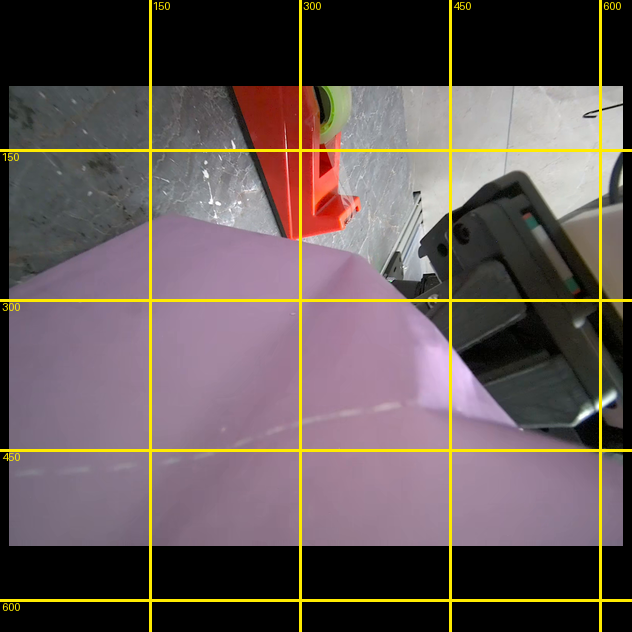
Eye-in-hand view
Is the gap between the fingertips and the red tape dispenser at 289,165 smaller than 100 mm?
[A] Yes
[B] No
[B]
